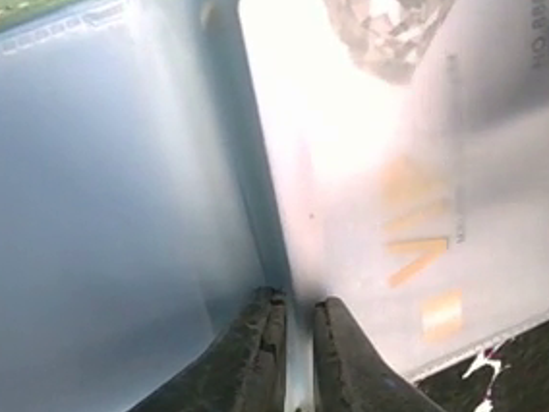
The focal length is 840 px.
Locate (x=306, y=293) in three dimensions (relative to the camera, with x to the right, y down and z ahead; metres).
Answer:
(0.006, 0.015, 0.141)

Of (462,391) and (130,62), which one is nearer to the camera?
(130,62)

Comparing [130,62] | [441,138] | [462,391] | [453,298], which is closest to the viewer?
[130,62]

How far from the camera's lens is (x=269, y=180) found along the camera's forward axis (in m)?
0.13

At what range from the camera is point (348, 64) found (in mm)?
122

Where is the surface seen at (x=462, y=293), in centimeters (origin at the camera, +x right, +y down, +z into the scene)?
(3.6, 1.7, 15.8)

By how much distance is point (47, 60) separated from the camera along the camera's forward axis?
0.362 feet

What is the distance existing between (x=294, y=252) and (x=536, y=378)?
0.12 m

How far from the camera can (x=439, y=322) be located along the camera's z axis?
15.9 centimetres

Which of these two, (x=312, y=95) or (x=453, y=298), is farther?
(x=453, y=298)

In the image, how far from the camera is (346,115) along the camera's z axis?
0.13 m

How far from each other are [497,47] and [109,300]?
0.07m

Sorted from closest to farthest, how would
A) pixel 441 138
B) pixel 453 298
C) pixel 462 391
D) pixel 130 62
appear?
pixel 130 62
pixel 441 138
pixel 453 298
pixel 462 391

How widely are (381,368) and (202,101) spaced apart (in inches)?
1.85

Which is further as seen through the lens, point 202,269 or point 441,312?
point 441,312

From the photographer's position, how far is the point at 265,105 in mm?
121

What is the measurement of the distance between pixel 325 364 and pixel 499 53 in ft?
0.18

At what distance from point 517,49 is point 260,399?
0.231 ft

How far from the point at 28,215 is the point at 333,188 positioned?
1.82 inches

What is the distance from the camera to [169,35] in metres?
0.12

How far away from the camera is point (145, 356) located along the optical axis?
0.448 feet

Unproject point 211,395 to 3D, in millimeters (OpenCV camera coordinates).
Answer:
(-7, 21, 95)

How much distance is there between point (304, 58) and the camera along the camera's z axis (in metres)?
0.12
